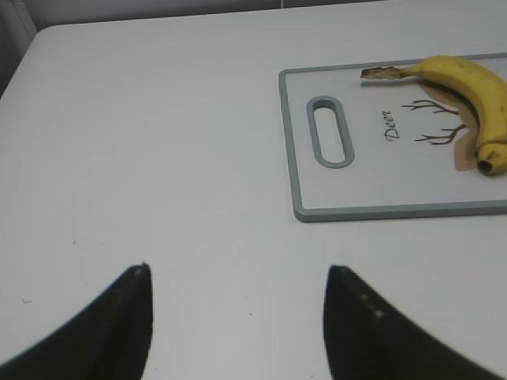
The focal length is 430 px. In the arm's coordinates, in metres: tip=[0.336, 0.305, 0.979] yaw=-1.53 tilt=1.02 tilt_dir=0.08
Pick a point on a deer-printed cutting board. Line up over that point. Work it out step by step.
Deer-printed cutting board: pixel (406, 132)
Where the gripper would land: below the image
Offset right in the image ≈ 0.170 m
Offset up in the image ≈ 0.275 m
Image right, in the arm's axes = (cos(yaw), sin(yaw)) = (cos(-1.53), sin(-1.53)) = (0.041, -0.999)
Image up, in the arm's axes = (-sin(yaw), cos(yaw)) = (0.999, 0.041)
Move = offset right · image right + offset up · image up = 0.170 · (0.041, -0.999) + 0.275 · (0.999, 0.041) = (0.282, -0.159) m
New position = tip + move = (0.336, 0.305) + (0.282, -0.159) = (0.618, 0.146) m
Length of the move = √(0.282² + (-0.159)²) = 0.324 m
Lined up to begin with (within 0.02 m)? 0.324 ≥ 0.02, so no
